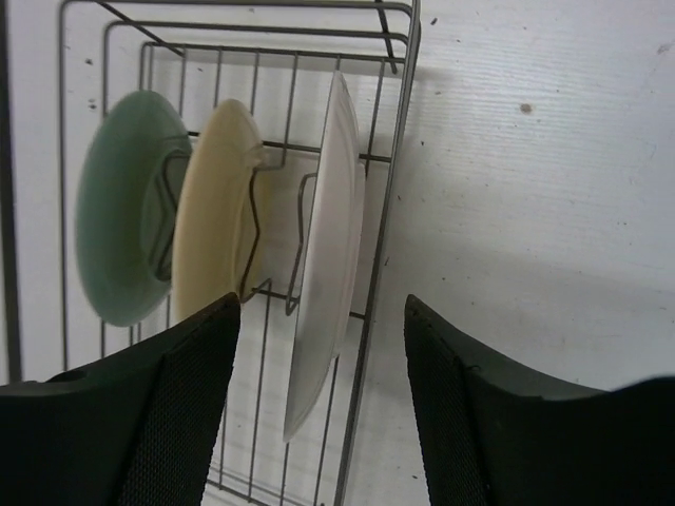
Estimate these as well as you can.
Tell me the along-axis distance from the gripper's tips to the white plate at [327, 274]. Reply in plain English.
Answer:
Only counting the approach direction, the white plate at [327, 274] is forward of the fingertip plane by 0.4 in.
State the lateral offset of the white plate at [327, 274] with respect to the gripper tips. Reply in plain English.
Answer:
The off-center distance of the white plate at [327, 274] from the gripper centerline is 0.1 in right.
